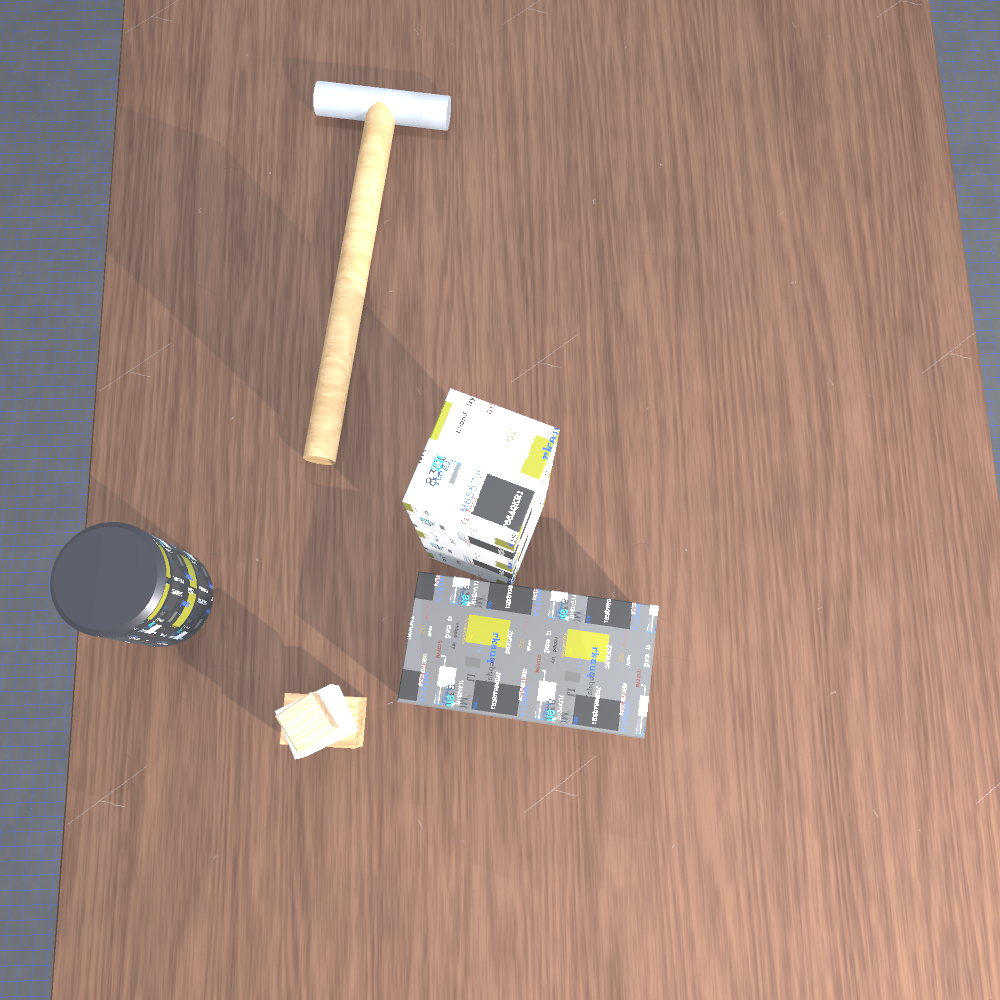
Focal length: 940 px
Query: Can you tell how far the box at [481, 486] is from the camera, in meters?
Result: 0.522
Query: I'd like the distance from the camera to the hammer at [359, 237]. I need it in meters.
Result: 0.743
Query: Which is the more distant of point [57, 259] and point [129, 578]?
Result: point [57, 259]
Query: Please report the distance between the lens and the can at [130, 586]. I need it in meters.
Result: 0.599
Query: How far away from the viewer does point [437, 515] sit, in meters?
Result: 0.521
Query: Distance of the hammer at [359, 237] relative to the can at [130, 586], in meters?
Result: 0.324
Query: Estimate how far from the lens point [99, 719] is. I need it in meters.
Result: 0.688
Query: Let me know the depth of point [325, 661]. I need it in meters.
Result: 0.697
